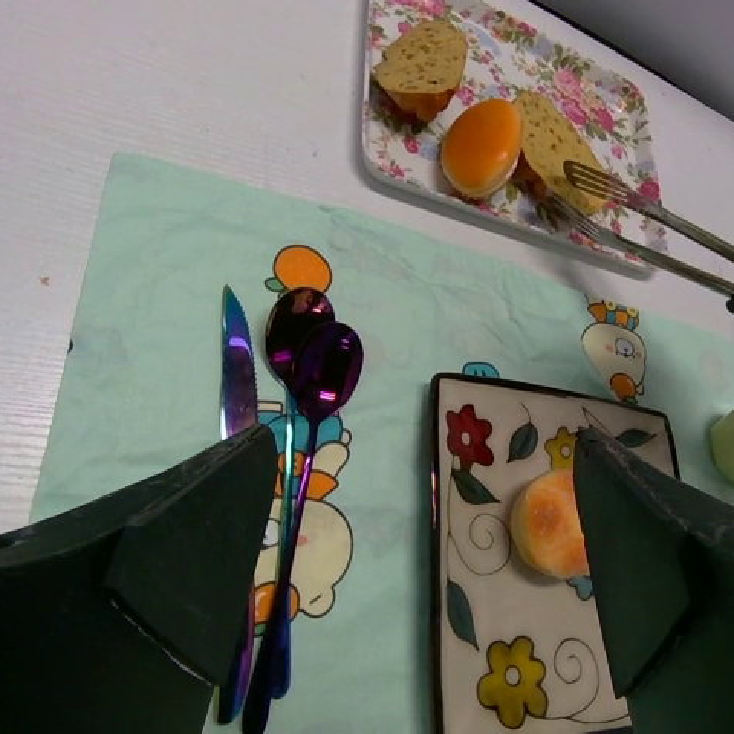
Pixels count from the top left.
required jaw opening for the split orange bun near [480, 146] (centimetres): 6.8
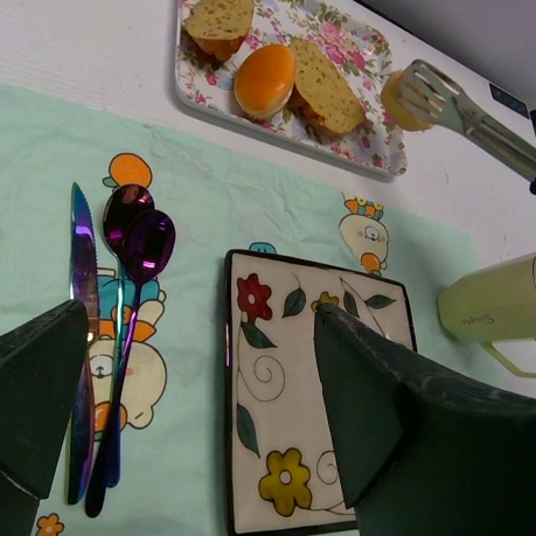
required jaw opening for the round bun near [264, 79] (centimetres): 6.6
